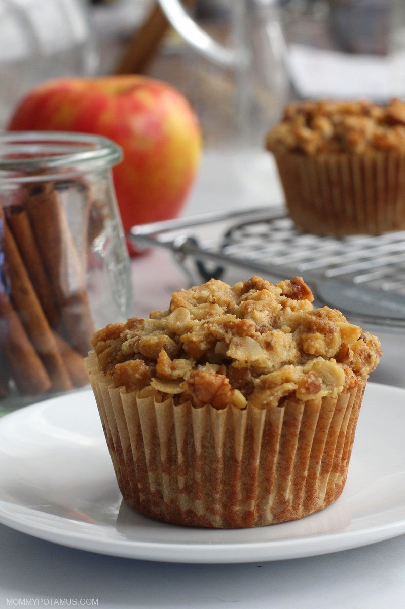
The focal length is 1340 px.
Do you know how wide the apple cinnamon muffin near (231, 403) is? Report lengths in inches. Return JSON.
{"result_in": 2.8}
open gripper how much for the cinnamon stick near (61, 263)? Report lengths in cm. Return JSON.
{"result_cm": 1.1}
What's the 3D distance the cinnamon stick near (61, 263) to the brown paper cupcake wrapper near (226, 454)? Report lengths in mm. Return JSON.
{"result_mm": 118}
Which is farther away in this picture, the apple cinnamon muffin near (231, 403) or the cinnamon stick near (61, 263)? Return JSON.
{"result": "cinnamon stick"}
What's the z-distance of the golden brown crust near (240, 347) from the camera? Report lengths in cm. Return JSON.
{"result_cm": 33.4}
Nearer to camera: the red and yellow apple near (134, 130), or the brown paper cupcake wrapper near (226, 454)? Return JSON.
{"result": "brown paper cupcake wrapper"}
